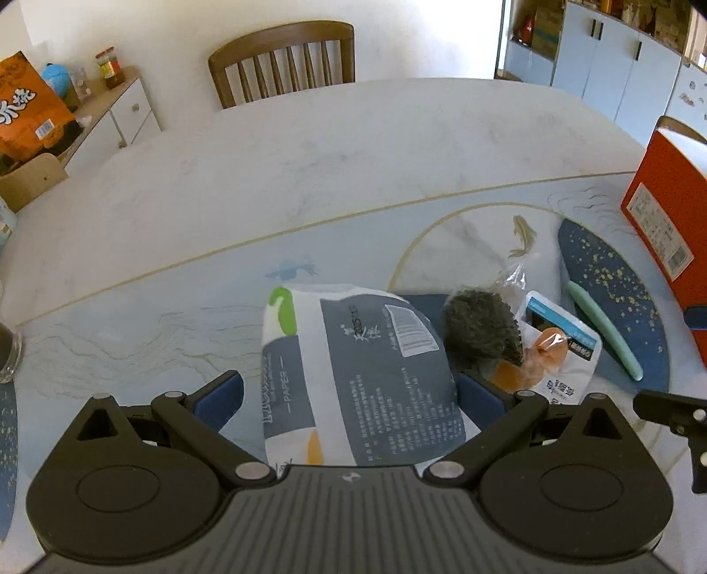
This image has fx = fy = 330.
Is the gap between the camera and pixel (288, 76) smaller than 21 in? Reply YES or NO.
NO
Is the gap between the camera and pixel (245, 338) smaller than 5.4 in? Reply YES or NO.
NO
Is the gap between the camera and pixel (447, 322) smaller than 3 in? Reply YES or NO.
NO
Is the gap between the camera and pixel (577, 73) smaller than 43 in? Reply YES or NO.
NO
